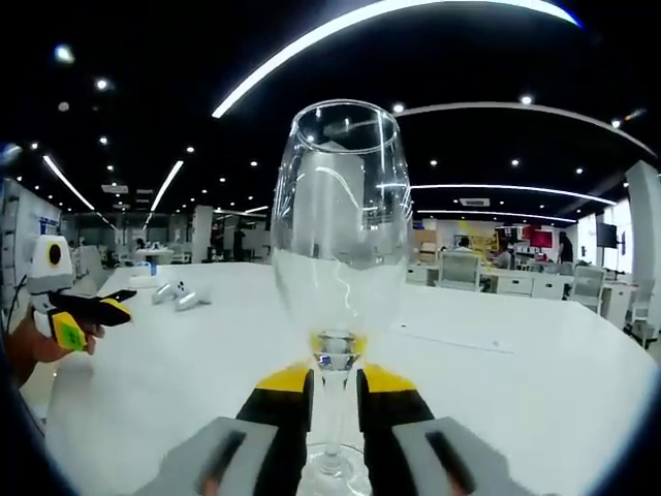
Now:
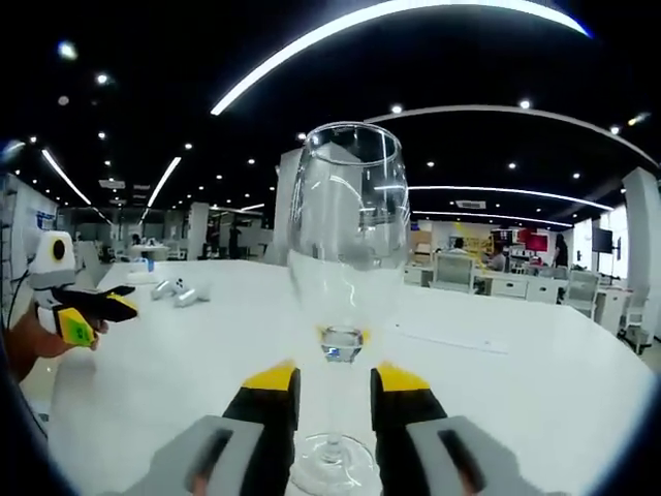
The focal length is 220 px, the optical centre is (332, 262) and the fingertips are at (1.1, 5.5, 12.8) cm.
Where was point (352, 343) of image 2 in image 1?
[347, 350]
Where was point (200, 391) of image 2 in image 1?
[204, 395]
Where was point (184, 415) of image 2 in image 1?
[188, 419]
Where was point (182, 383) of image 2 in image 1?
[182, 388]
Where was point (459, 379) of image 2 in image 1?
[464, 382]
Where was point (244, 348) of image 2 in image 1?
[245, 352]
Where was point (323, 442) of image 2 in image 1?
[321, 453]
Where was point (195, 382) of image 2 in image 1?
[196, 387]
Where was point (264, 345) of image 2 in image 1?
[266, 349]
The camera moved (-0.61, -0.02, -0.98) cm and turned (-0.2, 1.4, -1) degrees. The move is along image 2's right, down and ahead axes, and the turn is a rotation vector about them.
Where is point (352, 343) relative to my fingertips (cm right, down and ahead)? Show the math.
In image 1: (347, 350)
Lens distortion: small
With the camera's turn undone = (347, 350) rotated by (0.2, -1.4, 1) degrees = (340, 349)
Shift in x = 340 − 352 = -12 px
Pixels from centre = 340 − 332 = 8 px
Depth = (focal length × move right − pixels from centre × move ahead) ÷ shift = (220 × (-0.61) − 8 × (-0.98)) ÷ (-12) = (-134.2 − (-7.84)) ÷ (-12) = -126.36 ÷ (-12) = 10.5 cm
Right of the camera ≈ 1.0 cm
Down from the camera ≈ 4.1 cm
From the fingertips = (right, down, depth) − fingertips = (1.0, 4.1, 10.5) − (1.1, 5.5, 12.8) = (-0.1, -1.4, -2.3) cm
If I closed now, would that point be between the fingertips? maybe
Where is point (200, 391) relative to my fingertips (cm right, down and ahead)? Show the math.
In image 1: (204, 395)
Lens distortion: too large to triangulate
Estimated depth ≈ 18.9 cm
Right of the camera ≈ -15.3 cm
Down from the camera ≈ 15.0 cm
From the fingertips = (right, down, depth) − fingertips = (-15.3, 15.0, 18.9) − (1.1, 5.5, 12.8) = (-16.4, 9.5, 6.1) cm
If I closed now, would that point be between the fingertips? no
